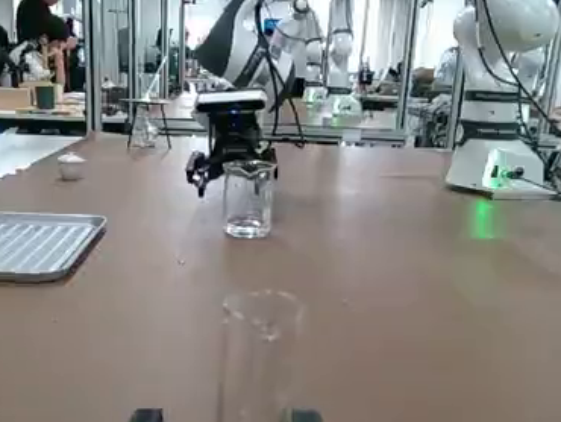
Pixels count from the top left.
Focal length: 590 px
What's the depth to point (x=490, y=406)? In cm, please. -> 43.0cm
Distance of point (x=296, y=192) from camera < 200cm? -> yes
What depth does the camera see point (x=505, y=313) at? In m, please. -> 0.609m
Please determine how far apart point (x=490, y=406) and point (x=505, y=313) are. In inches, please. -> 7.8in
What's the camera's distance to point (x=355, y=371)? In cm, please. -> 47.2cm
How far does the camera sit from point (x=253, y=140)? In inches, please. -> 34.9in
